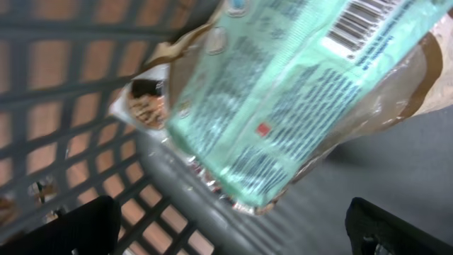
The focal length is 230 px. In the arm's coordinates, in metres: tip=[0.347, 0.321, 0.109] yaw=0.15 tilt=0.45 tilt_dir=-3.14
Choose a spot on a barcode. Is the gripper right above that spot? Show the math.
Barcode: at (364, 25)
Going straight down, the gripper lands at: (247, 177)
Gap right in the picture ≈ 0.039 m
Gap up in the picture ≈ 0.070 m
Picture right, in the arm's axes = (cos(yaw), sin(yaw)) = (cos(0.15), sin(0.15)) = (0.989, 0.149)
Picture up, in the arm's axes = (-sin(yaw), cos(yaw)) = (-0.149, 0.989)
Move = gap right × picture right + gap up × picture up = 0.039 × (0.989, 0.149) + 0.070 × (-0.149, 0.989) = (0.028, 0.075) m
New position = tip + move = (0.347, 0.321) + (0.028, 0.075) = (0.375, 0.396) m
Distance to move = √(0.028² + 0.075²) = 0.080 m
Lined up (within 0.02 m)? 0.080 ≥ 0.02, so no
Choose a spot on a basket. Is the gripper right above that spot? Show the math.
Basket: at (71, 106)
Going straight down, the gripper lands at: (247, 177)
Gap right in the picture ≈ -0.101 m
Gap up in the picture ≈ 0.027 m
Picture right, in the arm's axes = (cos(yaw), sin(yaw)) = (cos(0.15), sin(0.15)) = (0.989, 0.149)
Picture up, in the arm's axes = (-sin(yaw), cos(yaw)) = (-0.149, 0.989)
Move = gap right × picture right + gap up × picture up = -0.101 × (0.989, 0.149) + 0.027 × (-0.149, 0.989) = (-0.104, 0.012) m
New position = tip + move = (0.347, 0.321) + (-0.104, 0.012) = (0.243, 0.333) m
Distance to move = √((-0.104)² + 0.012²) = 0.105 m
Lined up (within 0.02 m)? 0.105 ≥ 0.02, so no
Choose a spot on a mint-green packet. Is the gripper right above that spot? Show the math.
Mint-green packet: at (284, 92)
Going straight down, the gripper lands at: (247, 177)
Gap right in the picture ≈ 0.013 m
Gap up in the picture ≈ 0.044 m
Picture right, in the arm's axes = (cos(yaw), sin(yaw)) = (cos(0.15), sin(0.15)) = (0.989, 0.149)
Picture up, in the arm's axes = (-sin(yaw), cos(yaw)) = (-0.149, 0.989)
Move = gap right × picture right + gap up × picture up = 0.013 × (0.989, 0.149) + 0.044 × (-0.149, 0.989) = (0.006, 0.045) m
New position = tip + move = (0.347, 0.321) + (0.006, 0.045) = (0.353, 0.366) m
Distance to move = √(0.006² + 0.045²) = 0.045 m
Lined up (within 0.02 m)? 0.045 ≥ 0.02, so no
